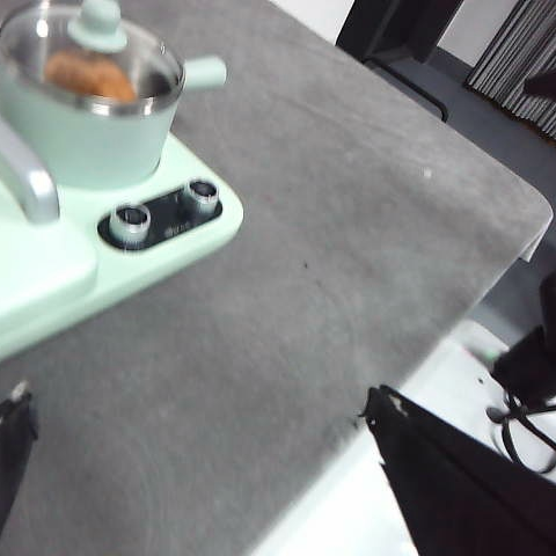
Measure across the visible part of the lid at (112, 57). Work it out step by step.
Physical size ≈ 15.3 cm
Edges: (1, 57), (176, 57)
Apparent size = 176 − 1 = 175 px
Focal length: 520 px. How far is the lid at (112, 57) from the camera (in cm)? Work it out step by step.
Distance = focal length × physical size / apparent size = 520 × 15.3 / 175 = 45.5 cm
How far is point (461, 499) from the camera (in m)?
0.085
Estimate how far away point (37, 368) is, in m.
0.408
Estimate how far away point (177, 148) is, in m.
0.544
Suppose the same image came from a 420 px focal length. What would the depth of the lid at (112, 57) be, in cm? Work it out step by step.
Distance = focal length × physical size / apparent size = 420 × 15.3 / 175 = 36.7 cm
